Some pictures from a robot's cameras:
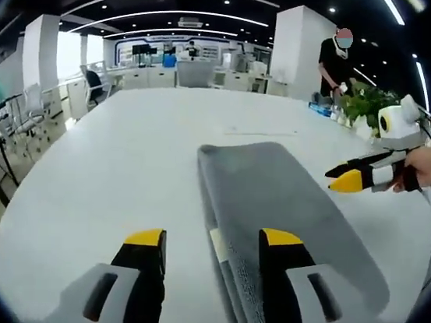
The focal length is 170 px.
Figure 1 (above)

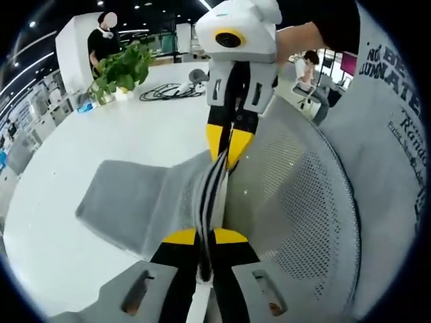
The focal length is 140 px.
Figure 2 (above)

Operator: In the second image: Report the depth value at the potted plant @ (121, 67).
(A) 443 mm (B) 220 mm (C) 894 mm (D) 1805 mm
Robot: A
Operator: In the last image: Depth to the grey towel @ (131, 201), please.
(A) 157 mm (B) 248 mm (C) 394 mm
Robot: B
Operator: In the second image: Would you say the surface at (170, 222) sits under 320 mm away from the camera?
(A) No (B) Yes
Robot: B
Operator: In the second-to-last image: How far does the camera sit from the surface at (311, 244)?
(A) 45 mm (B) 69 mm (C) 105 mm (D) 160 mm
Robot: D
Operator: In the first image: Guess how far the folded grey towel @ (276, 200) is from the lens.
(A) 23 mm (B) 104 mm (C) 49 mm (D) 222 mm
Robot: D
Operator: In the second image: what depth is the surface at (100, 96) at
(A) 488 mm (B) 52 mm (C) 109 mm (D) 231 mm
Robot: A
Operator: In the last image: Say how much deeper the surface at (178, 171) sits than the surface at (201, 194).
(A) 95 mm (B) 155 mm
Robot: B
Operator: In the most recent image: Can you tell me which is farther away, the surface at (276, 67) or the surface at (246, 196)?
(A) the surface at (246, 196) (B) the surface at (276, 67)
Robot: A
